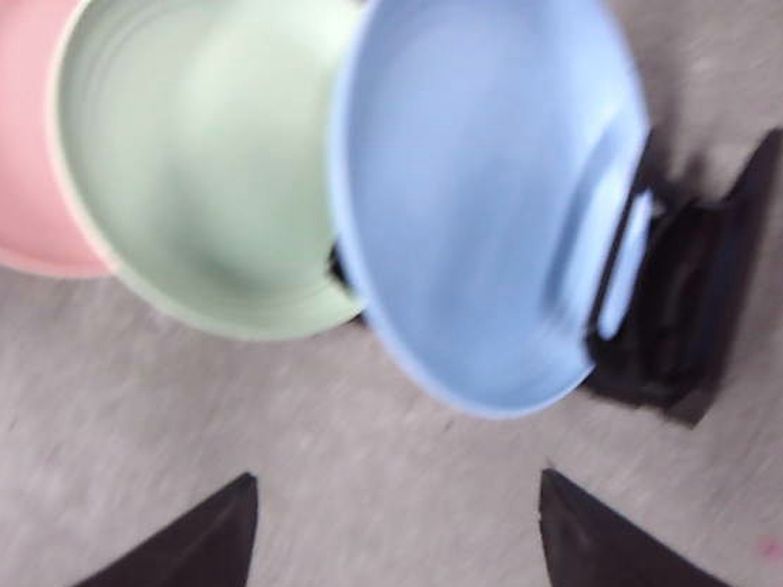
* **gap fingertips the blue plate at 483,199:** 20 cm
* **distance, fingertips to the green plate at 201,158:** 26 cm
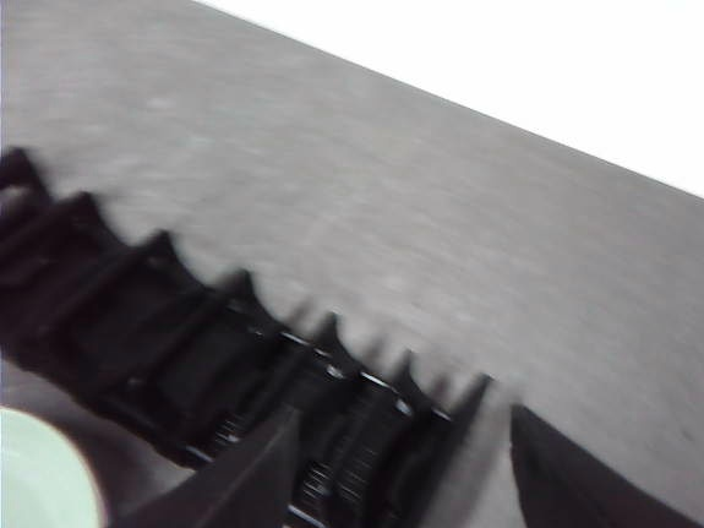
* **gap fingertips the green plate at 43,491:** 32 cm
